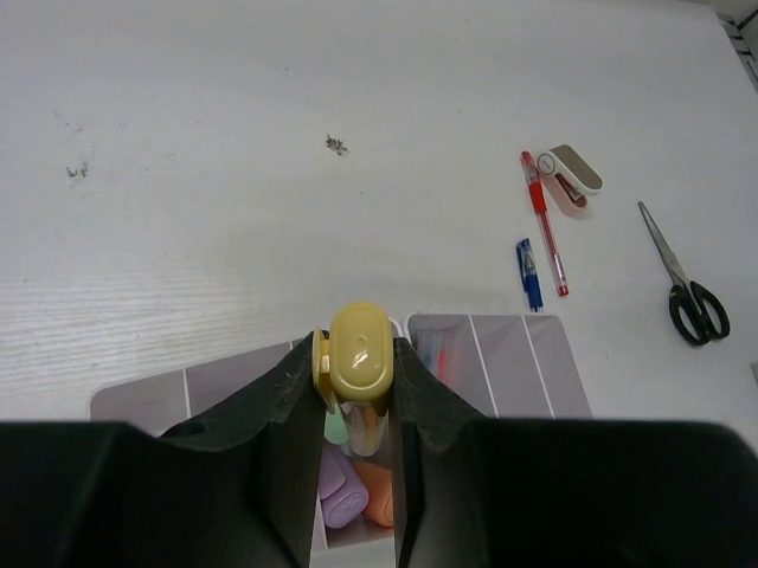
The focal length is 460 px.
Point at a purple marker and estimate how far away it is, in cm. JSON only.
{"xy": [344, 494], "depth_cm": 20.4}
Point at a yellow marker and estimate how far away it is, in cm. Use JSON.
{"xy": [351, 361], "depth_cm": 9.8}
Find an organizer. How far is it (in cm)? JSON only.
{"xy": [509, 363], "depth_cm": 30.0}
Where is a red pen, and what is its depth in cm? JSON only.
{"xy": [527, 162], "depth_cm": 45.1}
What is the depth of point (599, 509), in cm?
3.0
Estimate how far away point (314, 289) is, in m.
0.351
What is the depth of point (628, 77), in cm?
55.3
